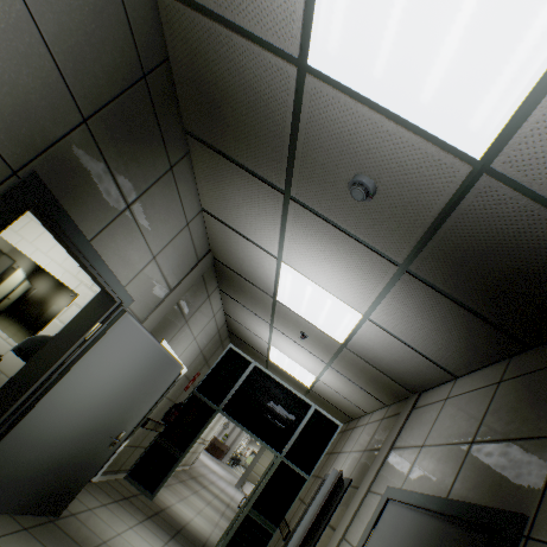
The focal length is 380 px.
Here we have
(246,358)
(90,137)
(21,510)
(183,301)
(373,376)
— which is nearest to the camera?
(90,137)

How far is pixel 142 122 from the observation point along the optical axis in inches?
107

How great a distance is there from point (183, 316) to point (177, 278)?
3.13 ft

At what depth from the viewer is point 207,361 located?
7615mm

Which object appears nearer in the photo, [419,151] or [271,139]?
[419,151]

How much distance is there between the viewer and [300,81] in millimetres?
2068

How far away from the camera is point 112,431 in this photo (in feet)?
13.7

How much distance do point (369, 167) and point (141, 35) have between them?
5.00ft

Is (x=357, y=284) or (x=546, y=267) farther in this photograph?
(x=357, y=284)

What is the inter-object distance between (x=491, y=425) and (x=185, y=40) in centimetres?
299

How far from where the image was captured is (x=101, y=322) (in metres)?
3.61

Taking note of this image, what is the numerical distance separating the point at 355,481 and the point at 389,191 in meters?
3.58

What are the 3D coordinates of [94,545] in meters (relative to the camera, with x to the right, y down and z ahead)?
(-1.96, 2.99, 4.05)

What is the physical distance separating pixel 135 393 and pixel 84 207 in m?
2.40

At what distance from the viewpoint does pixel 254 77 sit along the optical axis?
2.24 metres

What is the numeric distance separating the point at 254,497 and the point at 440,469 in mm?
5651

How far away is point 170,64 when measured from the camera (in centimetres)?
265

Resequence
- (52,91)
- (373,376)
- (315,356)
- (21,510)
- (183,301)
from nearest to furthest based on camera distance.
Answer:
(52,91)
(21,510)
(373,376)
(183,301)
(315,356)

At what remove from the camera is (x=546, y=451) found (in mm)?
1671

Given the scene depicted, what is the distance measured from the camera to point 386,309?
3.19 m

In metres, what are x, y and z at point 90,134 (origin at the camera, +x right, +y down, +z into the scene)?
(-1.09, -0.82, 2.42)

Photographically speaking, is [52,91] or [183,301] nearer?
[52,91]

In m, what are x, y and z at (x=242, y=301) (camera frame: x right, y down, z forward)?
(-0.44, 0.43, 5.55)
